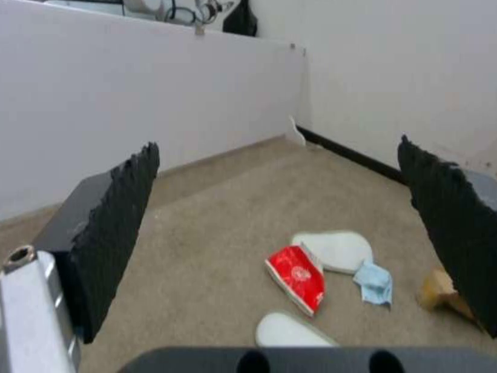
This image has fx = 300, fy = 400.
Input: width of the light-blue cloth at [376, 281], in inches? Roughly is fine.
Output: 4 inches
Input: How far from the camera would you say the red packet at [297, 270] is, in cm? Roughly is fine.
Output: 75 centimeters
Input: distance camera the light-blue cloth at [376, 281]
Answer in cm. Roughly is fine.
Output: 79 centimeters
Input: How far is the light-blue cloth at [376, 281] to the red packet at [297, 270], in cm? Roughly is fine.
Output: 22 centimeters
